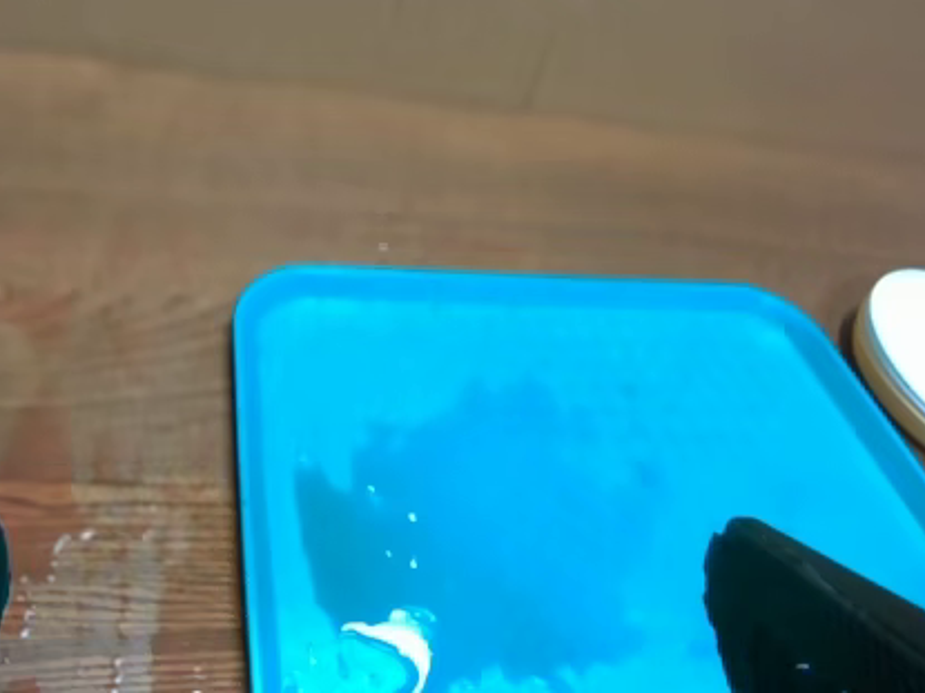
Relative to the gripper, the teal tray near (513,428) is on the right.
